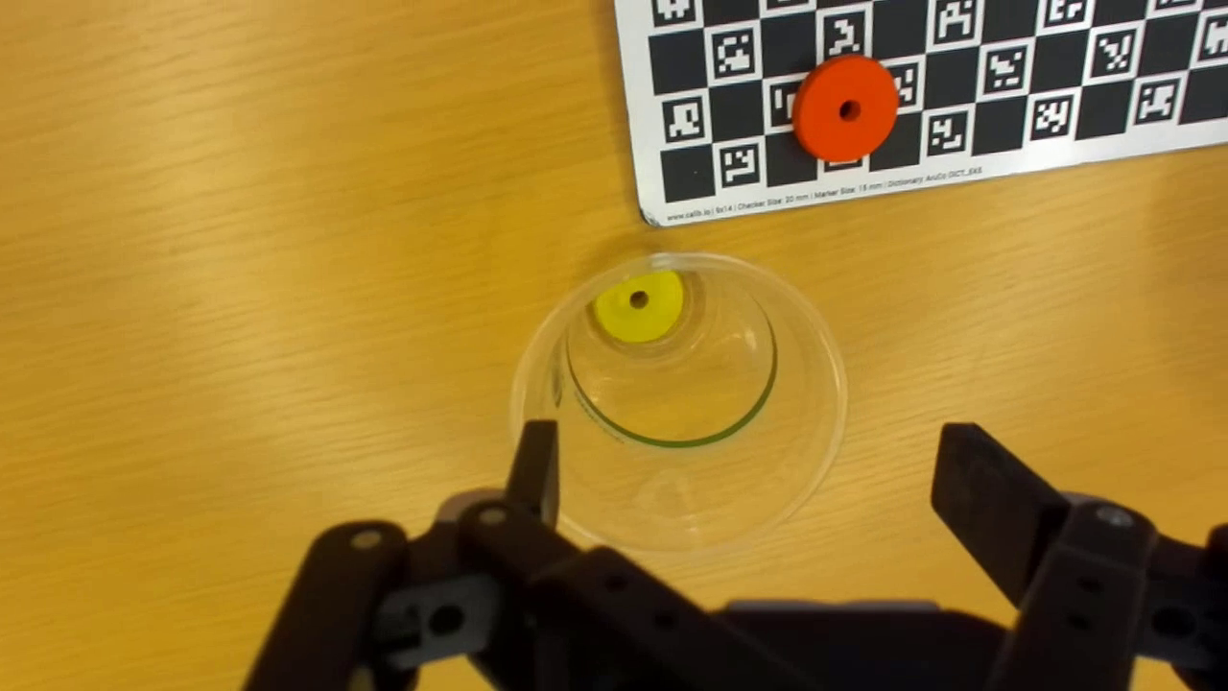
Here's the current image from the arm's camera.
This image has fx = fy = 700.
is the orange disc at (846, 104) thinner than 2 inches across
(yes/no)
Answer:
Yes.
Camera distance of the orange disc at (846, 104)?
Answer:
I'd estimate 10.2 inches.
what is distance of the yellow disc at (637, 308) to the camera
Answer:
Looks like 11.3 inches.
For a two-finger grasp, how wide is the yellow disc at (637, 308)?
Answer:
My estimate is 1.4 inches.
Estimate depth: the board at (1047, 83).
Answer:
About 10.4 inches from the camera.
